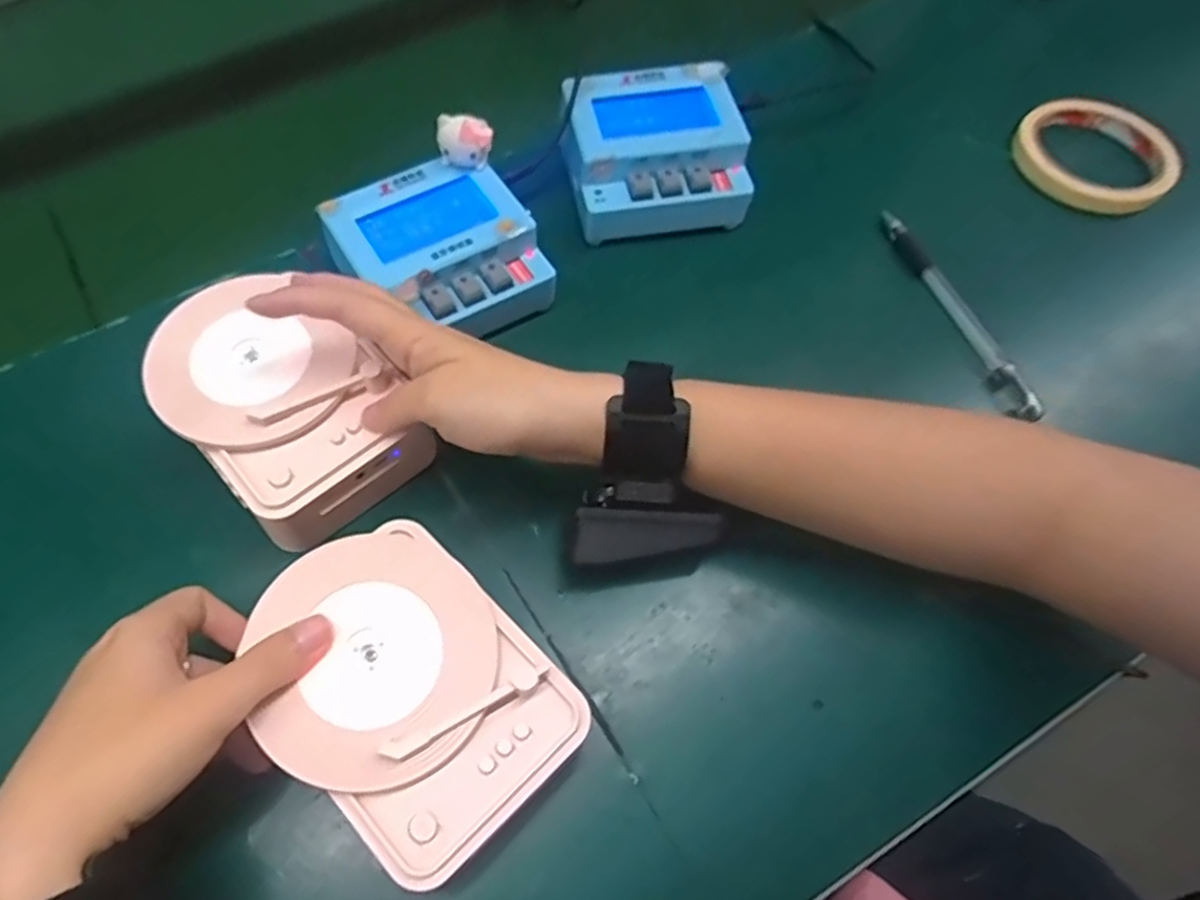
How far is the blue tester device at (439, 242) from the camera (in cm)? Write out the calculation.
Opposite edges: (337, 270), (519, 199)
Actual size across the line of sight ≈ 11.2 cm
Apparent size = √((519 - 337)² + (270 - 199)²) = 195 px
Focal length ≈ 700 px
Distance = focal length · actual size / apparent size = 700 · 11.2 / 195 = 40.2 cm
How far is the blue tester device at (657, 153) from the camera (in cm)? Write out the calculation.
Opposite edges: (562, 145), (750, 145)
Actual size across the line of sight ≈ 11.7 cm
Apparent size = 750 - 562 = 188 px
Distance = focal length · actual size / apparent size = 700 · 11.7 / 188 = 43.6 cm
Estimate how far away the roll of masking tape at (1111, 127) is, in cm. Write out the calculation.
Opposite edges: (1016, 127), (1176, 185)
Actual size across the line of sight ≈ 11.1 cm
Apparent size = √((1176 - 1016)² + (185 - 127)²) = 170 px
Distance = focal length · actual size / apparent size = 700 · 11.1 / 170 = 45.7 cm
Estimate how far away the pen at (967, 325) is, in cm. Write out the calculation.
Opposite edges: (880, 213), (1033, 421)
Actual size across the line of sight ≈ 15.1 cm
Apparent size = √((1033 - 880)² + (421 - 213)²) = 258 px
Distance = focal length · actual size / apparent size = 700 · 15.1 / 258 = 41.0 cm
